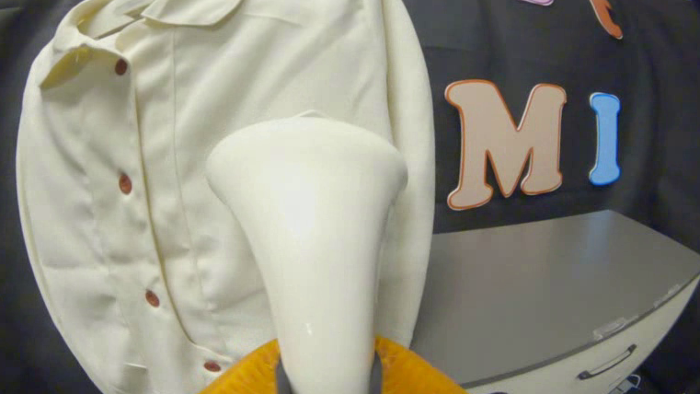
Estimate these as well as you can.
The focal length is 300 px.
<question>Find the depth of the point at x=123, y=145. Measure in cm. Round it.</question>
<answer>Around 16 centimeters.</answer>
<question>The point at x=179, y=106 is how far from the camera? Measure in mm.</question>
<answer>Roughly 162 millimeters from the viewpoint.</answer>
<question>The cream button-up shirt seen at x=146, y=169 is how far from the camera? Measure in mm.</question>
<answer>It's roughly 167 millimeters from the lens.</answer>
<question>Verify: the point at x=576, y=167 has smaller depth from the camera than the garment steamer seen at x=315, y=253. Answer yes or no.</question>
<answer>No.</answer>
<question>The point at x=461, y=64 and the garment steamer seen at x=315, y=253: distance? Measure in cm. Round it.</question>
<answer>Best guess: 59 centimeters.</answer>
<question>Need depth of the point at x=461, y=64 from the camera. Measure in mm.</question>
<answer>It's about 528 millimeters away.</answer>
